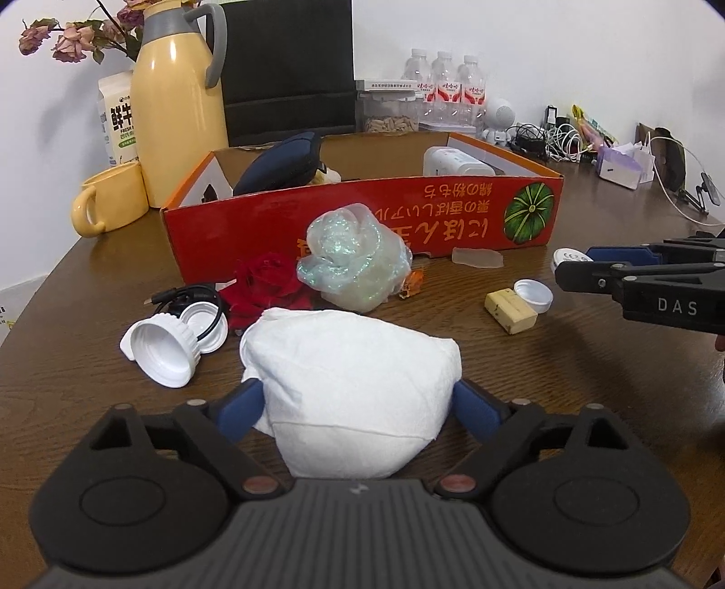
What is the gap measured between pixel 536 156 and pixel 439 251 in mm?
633

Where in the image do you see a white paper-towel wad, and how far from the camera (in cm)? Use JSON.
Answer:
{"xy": [349, 385], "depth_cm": 13.1}

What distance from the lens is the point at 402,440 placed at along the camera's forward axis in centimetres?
12.2

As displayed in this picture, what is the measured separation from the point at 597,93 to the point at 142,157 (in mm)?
1167

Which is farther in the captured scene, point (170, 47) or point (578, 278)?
point (170, 47)

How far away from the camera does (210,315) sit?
18.4 cm

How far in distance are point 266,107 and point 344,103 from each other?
136 millimetres

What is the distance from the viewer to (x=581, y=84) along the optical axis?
67.6cm

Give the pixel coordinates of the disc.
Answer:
(570, 258)

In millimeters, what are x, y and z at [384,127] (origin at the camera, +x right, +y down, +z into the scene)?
(43, -316, 551)

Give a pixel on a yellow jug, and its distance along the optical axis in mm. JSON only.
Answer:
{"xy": [181, 104], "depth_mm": 340}

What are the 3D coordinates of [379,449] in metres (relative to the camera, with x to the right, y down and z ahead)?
(0.007, 0.056, 0.120)

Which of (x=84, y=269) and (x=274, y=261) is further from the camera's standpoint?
(x=84, y=269)

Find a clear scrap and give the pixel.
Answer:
(476, 258)

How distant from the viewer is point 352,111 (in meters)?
0.532

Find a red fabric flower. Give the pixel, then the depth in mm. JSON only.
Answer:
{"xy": [268, 286], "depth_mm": 192}

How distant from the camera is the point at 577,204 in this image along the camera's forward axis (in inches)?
16.18

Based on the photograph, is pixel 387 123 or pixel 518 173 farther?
pixel 387 123

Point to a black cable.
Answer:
(219, 310)

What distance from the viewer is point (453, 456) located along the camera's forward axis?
13.1 centimetres

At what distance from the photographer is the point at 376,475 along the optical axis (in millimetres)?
119

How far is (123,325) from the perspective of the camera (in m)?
0.210

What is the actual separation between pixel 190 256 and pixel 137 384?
0.308 ft
